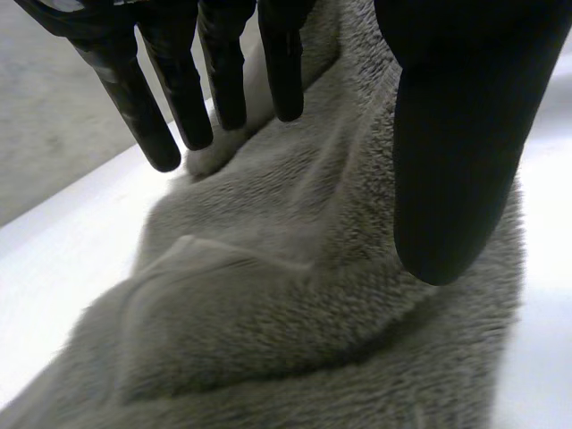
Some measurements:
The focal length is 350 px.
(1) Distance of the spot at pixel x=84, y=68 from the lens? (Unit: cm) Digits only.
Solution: 65.7
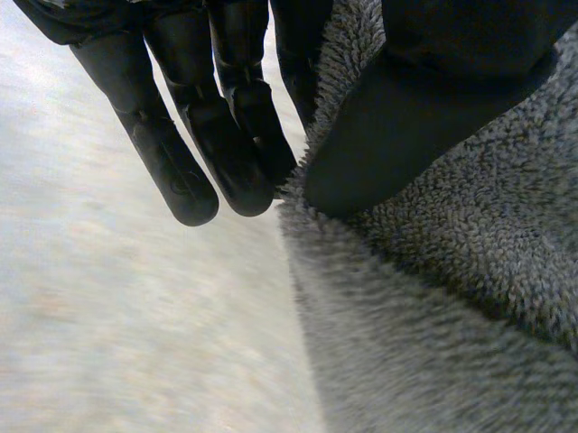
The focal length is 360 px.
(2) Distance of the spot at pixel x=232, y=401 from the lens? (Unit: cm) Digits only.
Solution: 49.7
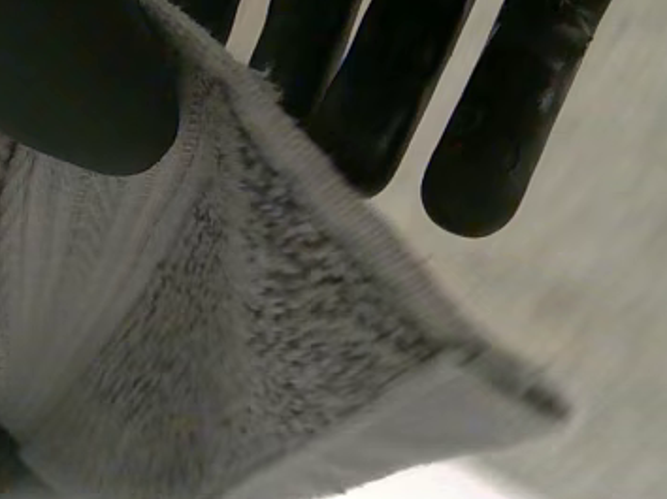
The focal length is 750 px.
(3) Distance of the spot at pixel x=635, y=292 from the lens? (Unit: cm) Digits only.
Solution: 62.5
